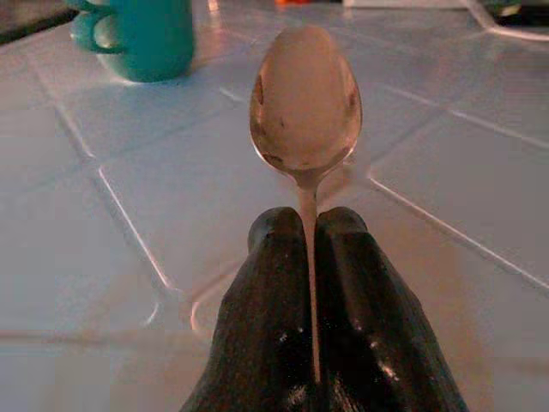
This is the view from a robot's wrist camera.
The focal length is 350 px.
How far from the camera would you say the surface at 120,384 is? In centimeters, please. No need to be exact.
10 cm

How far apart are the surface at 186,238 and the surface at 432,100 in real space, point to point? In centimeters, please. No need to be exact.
20 cm

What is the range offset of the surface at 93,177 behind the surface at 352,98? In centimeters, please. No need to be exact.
5 cm

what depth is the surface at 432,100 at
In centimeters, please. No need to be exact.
24 cm

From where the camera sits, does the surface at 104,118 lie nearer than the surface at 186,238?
No

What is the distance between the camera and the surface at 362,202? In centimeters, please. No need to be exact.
15 cm

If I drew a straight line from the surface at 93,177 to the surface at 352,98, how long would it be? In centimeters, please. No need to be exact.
13 cm

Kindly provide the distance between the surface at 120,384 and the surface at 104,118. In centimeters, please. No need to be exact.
18 cm

